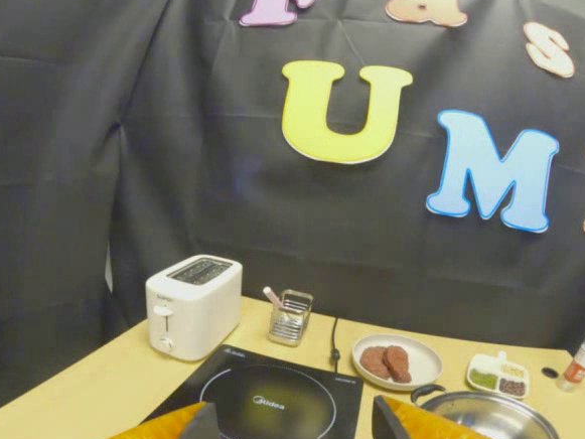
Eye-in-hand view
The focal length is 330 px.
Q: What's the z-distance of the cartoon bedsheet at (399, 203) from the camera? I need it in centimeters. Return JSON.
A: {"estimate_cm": null}
Q: Estimate the distance from the camera to the point at (170, 141). I need it in centimeters. Return JSON.
A: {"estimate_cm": 97.5}
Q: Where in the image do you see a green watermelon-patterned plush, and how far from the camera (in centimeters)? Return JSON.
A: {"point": null, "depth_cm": null}
Q: Find a pale wooden table and give the pixel. Return JSON.
A: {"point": [77, 394]}
Q: in the picture how much farther away the point at (234, 340) is than the point at (186, 310)
I need it in centimeters. Return JSON.
A: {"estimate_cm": 14.6}
